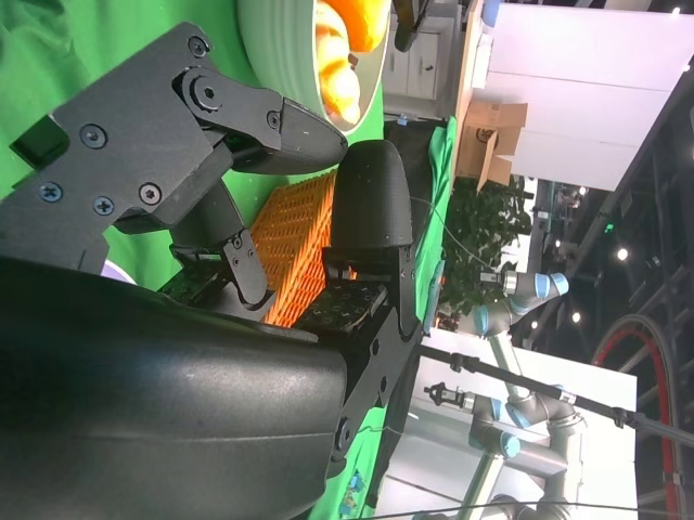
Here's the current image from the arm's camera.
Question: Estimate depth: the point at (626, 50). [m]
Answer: roughly 2.013 metres

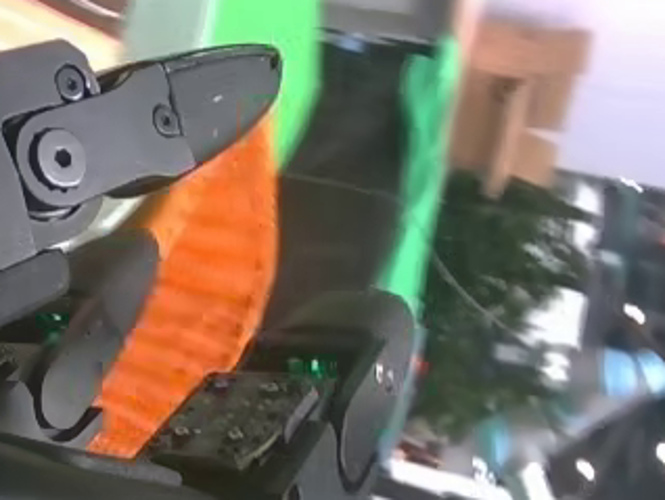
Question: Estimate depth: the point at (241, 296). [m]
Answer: roughly 0.532 metres

